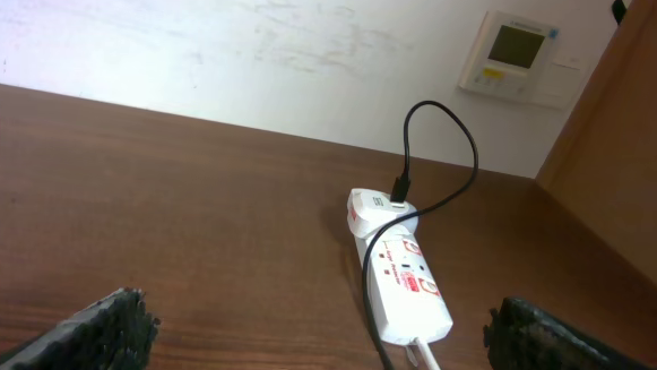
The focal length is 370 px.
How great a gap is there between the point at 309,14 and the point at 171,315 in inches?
17.48

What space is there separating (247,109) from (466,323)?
44.1cm

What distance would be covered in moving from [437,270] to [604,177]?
401 millimetres

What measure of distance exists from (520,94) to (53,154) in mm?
698

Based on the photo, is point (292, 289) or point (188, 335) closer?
point (188, 335)

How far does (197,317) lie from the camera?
0.283 meters

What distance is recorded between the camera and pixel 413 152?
68.0 centimetres

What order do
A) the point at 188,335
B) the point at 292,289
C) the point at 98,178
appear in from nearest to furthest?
1. the point at 188,335
2. the point at 292,289
3. the point at 98,178

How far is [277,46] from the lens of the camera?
552mm

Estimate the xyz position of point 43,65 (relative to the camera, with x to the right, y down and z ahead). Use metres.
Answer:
(-0.419, -0.176, 0.524)

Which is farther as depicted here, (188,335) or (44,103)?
(44,103)

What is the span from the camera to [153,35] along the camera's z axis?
1.713 ft

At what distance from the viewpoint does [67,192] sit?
0.366 meters

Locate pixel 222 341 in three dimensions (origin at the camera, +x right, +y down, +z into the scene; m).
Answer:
(-0.079, 0.115, 0.272)

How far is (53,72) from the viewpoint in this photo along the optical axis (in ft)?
1.743

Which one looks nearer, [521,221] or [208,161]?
[208,161]

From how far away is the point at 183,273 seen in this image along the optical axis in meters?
0.317

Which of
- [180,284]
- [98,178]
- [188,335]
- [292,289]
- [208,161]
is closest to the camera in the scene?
[188,335]

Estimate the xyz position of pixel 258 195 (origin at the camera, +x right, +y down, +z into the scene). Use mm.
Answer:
(-85, 12, 447)

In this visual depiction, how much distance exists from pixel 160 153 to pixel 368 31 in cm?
35.2

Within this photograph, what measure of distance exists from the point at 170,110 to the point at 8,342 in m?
0.416

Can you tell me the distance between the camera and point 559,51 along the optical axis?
2.010ft

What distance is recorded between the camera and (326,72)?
0.582 metres
